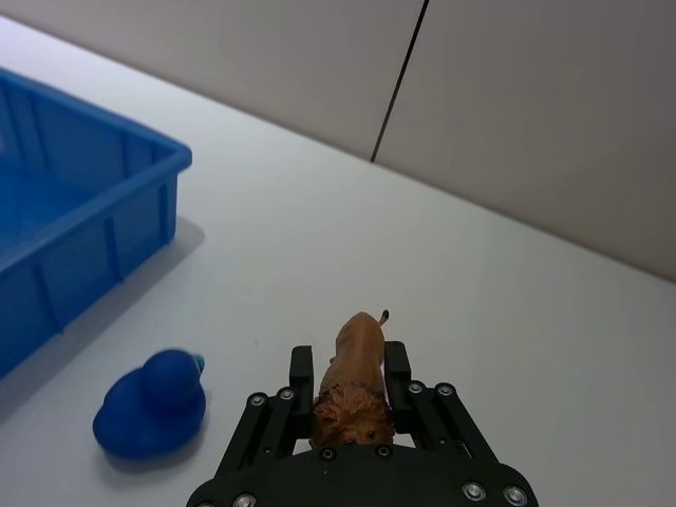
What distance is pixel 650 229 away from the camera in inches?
16.94

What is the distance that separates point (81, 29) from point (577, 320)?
64.7 cm

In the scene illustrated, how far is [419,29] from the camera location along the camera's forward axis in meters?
0.399

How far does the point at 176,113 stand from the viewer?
1.500ft

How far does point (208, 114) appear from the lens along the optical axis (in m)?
0.473

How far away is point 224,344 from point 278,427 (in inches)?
5.27

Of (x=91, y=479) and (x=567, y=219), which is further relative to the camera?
(x=567, y=219)

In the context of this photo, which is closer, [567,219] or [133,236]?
[133,236]

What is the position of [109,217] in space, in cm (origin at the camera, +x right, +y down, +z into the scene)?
(-12.5, -2.1, 22.8)

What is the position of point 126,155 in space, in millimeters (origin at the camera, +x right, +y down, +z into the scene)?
(-145, -69, 288)

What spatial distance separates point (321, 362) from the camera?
26.5 cm

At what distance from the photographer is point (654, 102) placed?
369 millimetres

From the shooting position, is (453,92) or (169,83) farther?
(169,83)

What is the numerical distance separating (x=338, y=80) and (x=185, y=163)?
0.814 feet

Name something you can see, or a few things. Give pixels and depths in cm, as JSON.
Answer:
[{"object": "brown doll", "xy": [356, 394], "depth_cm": 14.8}]

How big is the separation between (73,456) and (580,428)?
0.298 metres

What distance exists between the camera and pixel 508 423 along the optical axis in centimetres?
26.5

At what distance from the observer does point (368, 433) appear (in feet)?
0.462
